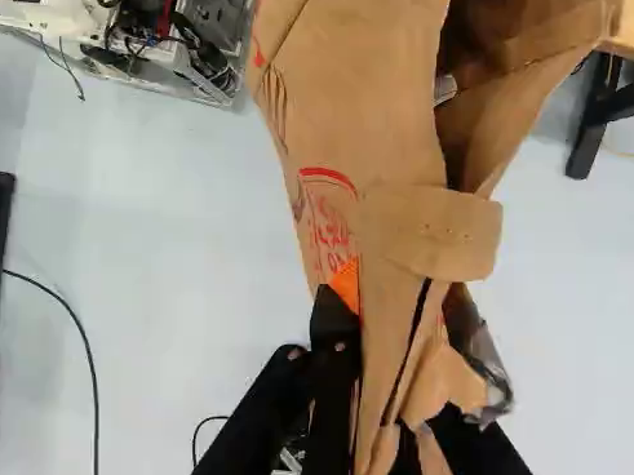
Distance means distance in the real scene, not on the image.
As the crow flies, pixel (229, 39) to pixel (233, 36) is 2.5 cm.
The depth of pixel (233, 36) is 93.4 cm.
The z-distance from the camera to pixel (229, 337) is 118.5 cm.
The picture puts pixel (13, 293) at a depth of 129.1 cm.
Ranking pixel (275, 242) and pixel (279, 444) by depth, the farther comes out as pixel (275, 242).
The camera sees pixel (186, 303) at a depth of 119.6 cm.
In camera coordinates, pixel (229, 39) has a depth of 91.8 cm.
